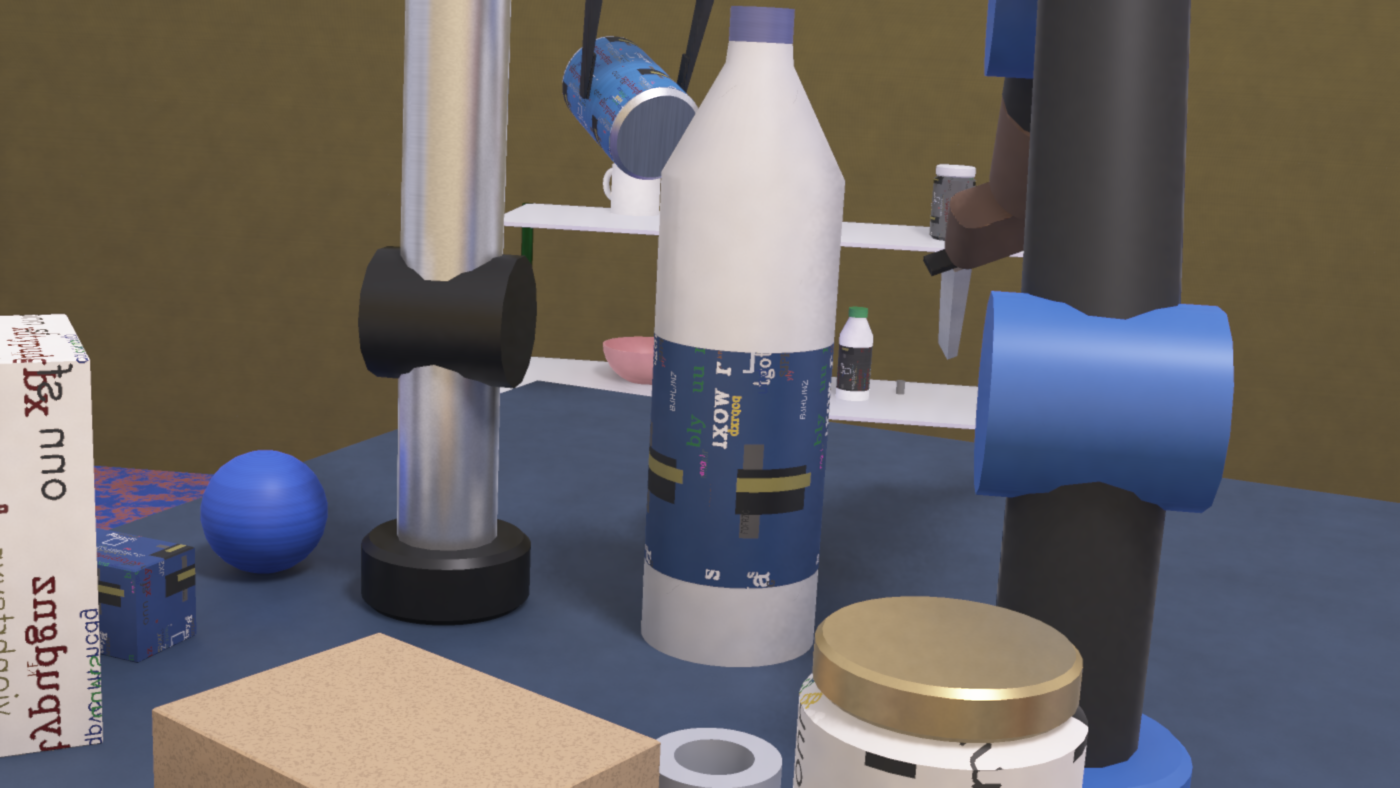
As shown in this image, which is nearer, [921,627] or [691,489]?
[921,627]

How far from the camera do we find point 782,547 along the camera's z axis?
0.75 metres

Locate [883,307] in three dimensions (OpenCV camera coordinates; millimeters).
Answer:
(412, -194, 3516)

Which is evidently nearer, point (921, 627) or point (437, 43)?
point (921, 627)

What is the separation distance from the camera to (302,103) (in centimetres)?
354.1

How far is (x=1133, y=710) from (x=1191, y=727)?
14.2 centimetres

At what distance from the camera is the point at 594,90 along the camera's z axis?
3.840 ft

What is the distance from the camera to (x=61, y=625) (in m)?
0.62

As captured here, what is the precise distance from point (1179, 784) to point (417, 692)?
0.939 feet

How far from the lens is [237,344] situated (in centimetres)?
367.4

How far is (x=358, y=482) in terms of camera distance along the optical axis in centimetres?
103.6

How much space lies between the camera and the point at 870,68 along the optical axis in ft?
11.19

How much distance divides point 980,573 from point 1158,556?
0.33 meters

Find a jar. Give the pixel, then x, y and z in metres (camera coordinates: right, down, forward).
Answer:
(940, 699), at (0.062, 0.079, 0.405)

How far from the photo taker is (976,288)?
3488mm

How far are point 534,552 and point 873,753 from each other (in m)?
0.52

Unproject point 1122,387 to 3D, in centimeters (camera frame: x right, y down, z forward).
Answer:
(14.8, -0.2, 54.8)

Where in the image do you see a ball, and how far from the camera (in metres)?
(264, 512), 0.820 metres

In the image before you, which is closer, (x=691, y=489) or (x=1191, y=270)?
(x=691, y=489)
